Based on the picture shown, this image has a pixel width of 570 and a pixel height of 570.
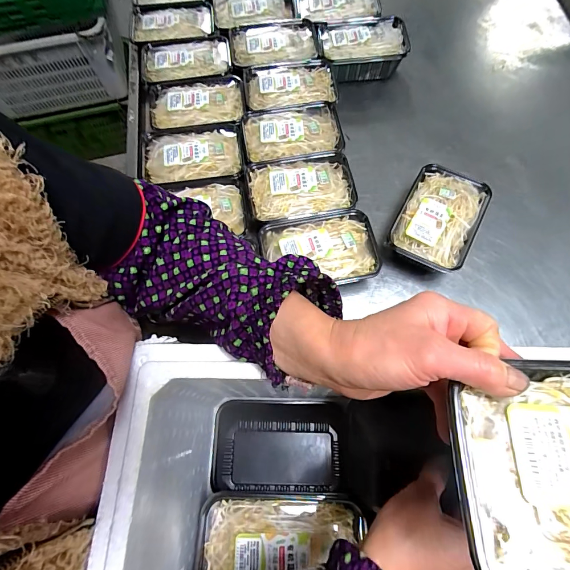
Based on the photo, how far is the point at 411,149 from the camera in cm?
66.7

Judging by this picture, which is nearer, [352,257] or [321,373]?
[321,373]

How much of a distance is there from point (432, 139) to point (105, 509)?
754 mm

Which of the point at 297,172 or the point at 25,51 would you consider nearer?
the point at 297,172

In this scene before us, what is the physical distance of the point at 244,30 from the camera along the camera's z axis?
2.355 feet

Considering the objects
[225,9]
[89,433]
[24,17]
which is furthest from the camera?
[24,17]

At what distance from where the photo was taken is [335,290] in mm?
262

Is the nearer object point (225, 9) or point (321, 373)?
point (321, 373)

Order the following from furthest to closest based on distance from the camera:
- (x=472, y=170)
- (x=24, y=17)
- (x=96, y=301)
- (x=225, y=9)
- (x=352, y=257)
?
(x=24, y=17), (x=225, y=9), (x=472, y=170), (x=352, y=257), (x=96, y=301)

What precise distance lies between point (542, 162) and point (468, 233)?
0.282 metres

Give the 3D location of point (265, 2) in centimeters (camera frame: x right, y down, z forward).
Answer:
(-4.1, -60.0, 71.7)

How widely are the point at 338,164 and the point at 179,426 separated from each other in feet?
1.581

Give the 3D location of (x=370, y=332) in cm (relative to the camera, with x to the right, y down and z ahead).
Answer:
(5.4, 3.0, 21.2)

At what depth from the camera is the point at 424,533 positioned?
0.255 metres

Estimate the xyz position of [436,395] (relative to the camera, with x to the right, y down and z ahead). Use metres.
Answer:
(0.103, 0.075, 0.229)

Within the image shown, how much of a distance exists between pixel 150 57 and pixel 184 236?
60.1 centimetres

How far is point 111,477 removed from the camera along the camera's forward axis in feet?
0.827

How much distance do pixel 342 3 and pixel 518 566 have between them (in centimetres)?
94.4

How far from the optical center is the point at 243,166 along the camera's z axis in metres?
0.590

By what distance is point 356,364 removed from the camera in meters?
0.205

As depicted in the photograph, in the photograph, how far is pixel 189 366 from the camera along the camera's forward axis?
0.897 feet

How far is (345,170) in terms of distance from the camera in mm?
588

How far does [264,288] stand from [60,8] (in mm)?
1384
